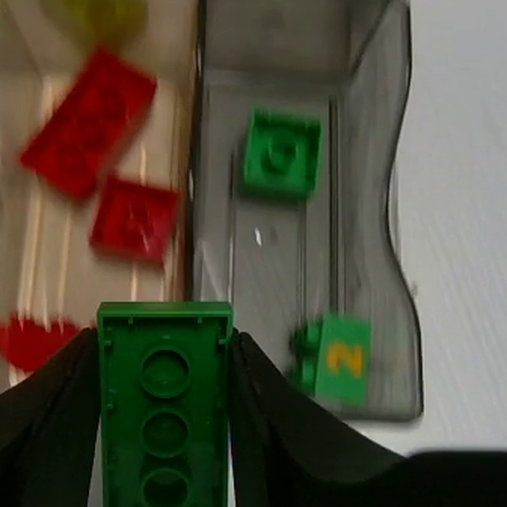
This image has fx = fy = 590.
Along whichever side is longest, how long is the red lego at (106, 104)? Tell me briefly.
It's about 6.4 cm long.
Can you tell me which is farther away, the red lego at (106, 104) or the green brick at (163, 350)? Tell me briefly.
That would be the red lego.
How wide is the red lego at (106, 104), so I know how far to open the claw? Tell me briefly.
3.4 cm or so.
